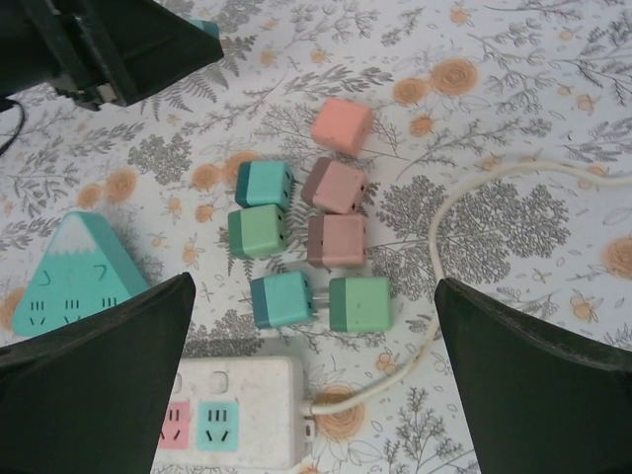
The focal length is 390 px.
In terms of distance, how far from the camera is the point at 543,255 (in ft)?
0.953

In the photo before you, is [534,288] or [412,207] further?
[412,207]

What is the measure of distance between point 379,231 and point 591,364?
0.266m

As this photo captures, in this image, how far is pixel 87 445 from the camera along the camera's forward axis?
0.083 metres

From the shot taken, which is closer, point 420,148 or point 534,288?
point 534,288

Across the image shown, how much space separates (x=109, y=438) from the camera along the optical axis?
9.1 cm

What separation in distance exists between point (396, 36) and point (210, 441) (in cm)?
39.6

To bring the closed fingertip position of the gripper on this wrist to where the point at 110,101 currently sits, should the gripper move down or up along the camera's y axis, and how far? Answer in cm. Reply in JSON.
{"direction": "up", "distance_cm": 9.6}

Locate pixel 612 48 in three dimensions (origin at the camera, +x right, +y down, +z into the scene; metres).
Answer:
(0.243, -0.154, 0.318)

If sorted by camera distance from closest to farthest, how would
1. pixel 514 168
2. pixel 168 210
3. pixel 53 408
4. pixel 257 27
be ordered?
pixel 53 408
pixel 514 168
pixel 168 210
pixel 257 27

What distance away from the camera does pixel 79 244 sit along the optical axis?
359mm

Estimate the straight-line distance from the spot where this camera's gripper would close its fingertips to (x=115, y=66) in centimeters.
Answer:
17.0

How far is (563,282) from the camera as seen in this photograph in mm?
282

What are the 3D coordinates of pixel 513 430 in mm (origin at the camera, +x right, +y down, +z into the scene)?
(46, 46, 91)

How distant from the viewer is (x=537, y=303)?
28.3 centimetres

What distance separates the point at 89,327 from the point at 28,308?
360 mm

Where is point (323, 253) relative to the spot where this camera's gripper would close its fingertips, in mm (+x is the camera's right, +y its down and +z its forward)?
(6, -5, 160)

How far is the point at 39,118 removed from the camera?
493 mm

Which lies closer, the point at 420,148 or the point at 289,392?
the point at 289,392

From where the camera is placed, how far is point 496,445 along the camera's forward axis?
0.099 m

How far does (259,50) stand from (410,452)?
1.339 feet

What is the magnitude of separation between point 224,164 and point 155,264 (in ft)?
0.397

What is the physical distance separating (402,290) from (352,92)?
197 millimetres

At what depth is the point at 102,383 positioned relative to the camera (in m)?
0.088

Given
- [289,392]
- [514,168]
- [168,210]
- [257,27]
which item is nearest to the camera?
[289,392]

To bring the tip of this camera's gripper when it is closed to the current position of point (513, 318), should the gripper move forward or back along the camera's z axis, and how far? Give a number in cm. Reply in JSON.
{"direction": "back", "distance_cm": 4.9}

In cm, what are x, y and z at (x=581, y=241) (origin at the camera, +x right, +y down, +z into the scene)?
(19.6, 0.4, 28.6)
